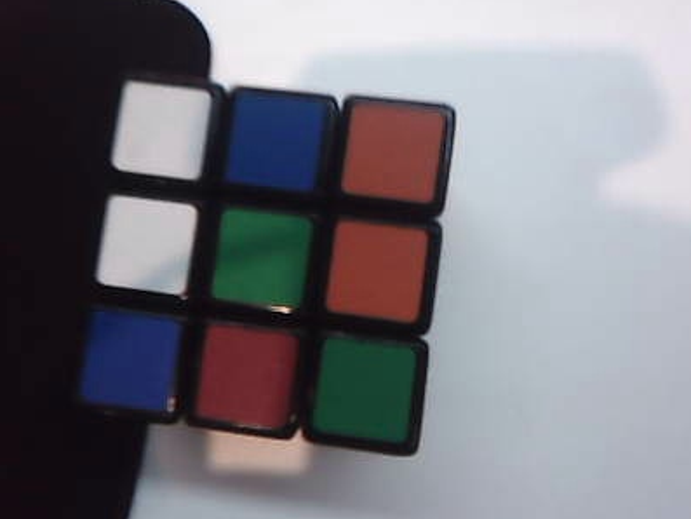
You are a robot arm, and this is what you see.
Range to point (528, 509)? approx. 17.9 cm
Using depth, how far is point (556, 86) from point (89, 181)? approx. 11.1 cm
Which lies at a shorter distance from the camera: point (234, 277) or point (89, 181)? point (234, 277)
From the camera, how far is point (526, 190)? approx. 18.3 cm
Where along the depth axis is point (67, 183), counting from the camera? approx. 18.6 cm
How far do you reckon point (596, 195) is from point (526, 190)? approx. 1.5 cm
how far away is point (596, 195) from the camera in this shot approx. 18.2 cm
